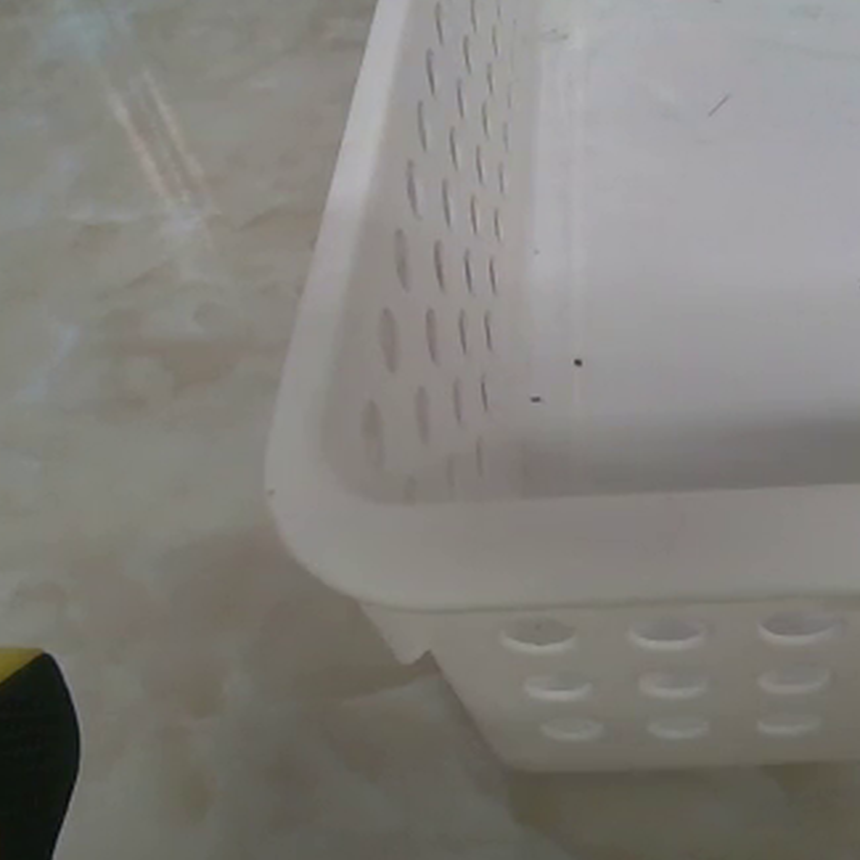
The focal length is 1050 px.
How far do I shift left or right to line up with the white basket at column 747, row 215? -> Right 3.7 cm
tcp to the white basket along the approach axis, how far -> 15.7 cm
